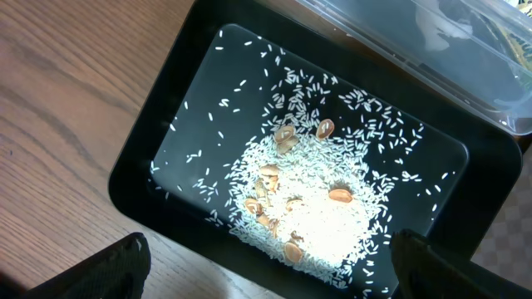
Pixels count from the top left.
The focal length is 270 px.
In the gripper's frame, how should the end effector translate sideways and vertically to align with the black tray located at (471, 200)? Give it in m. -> right by 0.168, down by 0.062
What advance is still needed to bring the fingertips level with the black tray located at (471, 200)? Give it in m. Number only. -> 0.109
